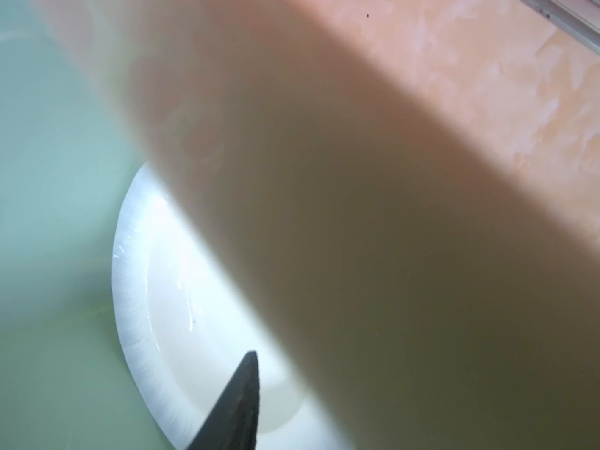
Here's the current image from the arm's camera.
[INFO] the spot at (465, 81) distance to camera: 180 mm
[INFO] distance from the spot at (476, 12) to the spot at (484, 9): 5 mm
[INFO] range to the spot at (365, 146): 206 mm
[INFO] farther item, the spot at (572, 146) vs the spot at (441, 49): The spot at (441, 49)
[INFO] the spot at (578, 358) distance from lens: 161 mm
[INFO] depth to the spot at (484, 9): 175 mm
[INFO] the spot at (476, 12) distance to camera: 177 mm
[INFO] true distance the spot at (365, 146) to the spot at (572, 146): 118 mm
